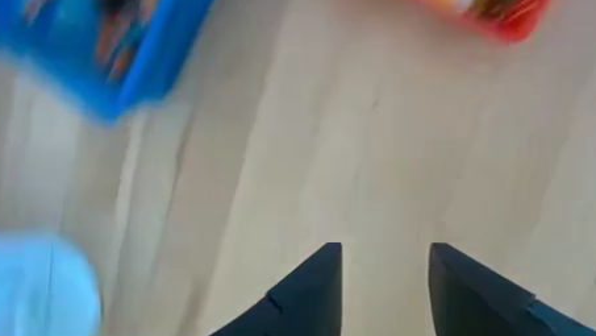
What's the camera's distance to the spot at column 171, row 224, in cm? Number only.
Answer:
33
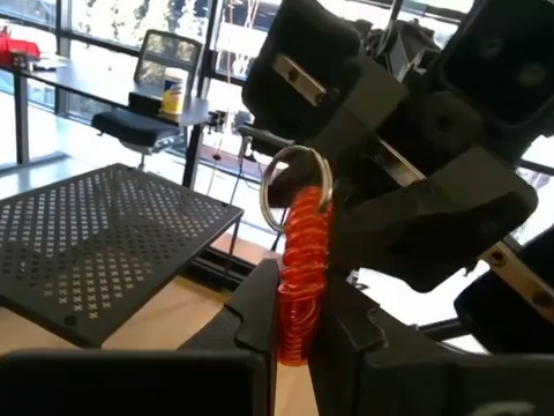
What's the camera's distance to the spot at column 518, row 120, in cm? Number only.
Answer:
15
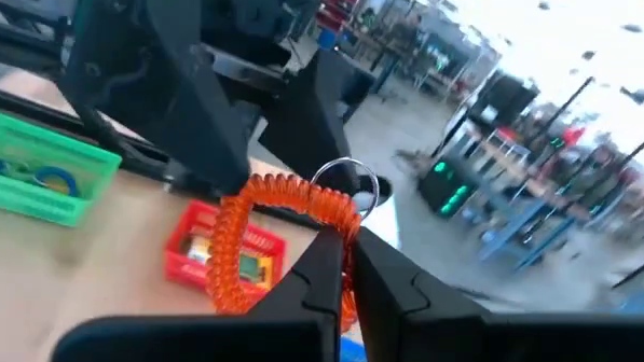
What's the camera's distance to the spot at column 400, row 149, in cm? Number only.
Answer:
481
